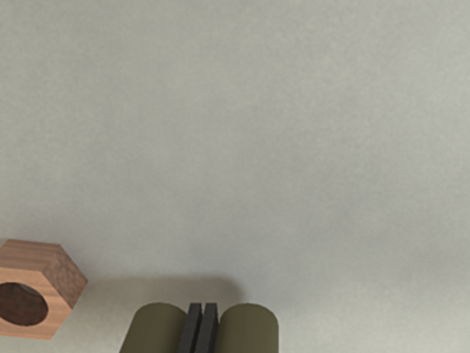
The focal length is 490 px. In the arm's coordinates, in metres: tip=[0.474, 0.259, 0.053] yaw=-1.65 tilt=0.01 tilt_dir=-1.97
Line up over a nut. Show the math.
Nut: pixel (19, 302)
Where the gripper would land: (212, 301)
Error right in the image: about -0.043 m
Error up in the image: about 0.003 m
Image right, in the arm's axes = (cos(yaw), sin(yaw)) = (cos(-1.65), sin(-1.65)) = (-0.079, -0.997)
Image up, in the arm's axes = (-sin(yaw), cos(yaw)) = (0.997, -0.079)
Move = error right * image right + error up * image up = -0.043 * (-0.079, -0.997) + 0.003 * (0.997, -0.079) = (0.006, 0.043) m
Target = tip + move = (0.474, 0.259) + (0.006, 0.043) = (0.480, 0.302) m
Length of the move = sqrt(0.006^2 + 0.043^2) = 0.043 m
Lined up before the move (within 0.02 m)? 0.043 >= 0.02, so no
